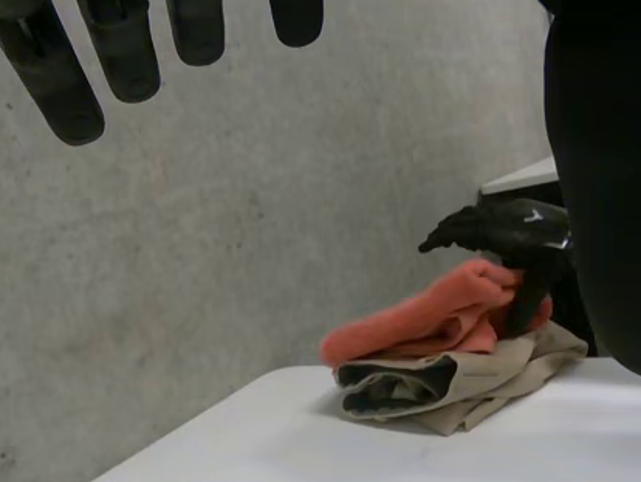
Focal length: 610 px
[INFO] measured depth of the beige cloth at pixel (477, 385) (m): 0.57
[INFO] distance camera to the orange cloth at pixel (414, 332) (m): 0.61
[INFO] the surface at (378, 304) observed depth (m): 1.26
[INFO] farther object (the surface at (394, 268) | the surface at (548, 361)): surface at (394, 268)
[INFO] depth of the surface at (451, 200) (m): 1.61
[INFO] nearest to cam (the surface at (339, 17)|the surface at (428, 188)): surface at (339, 17)
